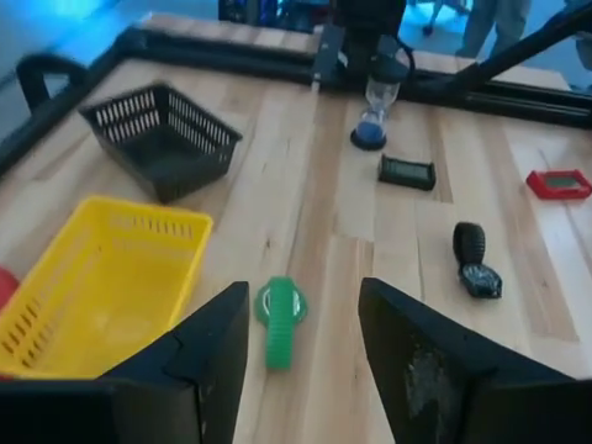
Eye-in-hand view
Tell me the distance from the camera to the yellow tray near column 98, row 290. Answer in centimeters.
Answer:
Close to 33.0 cm.
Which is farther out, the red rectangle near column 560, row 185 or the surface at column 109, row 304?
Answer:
That would be the red rectangle near column 560, row 185.
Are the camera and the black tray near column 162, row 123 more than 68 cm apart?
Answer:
no
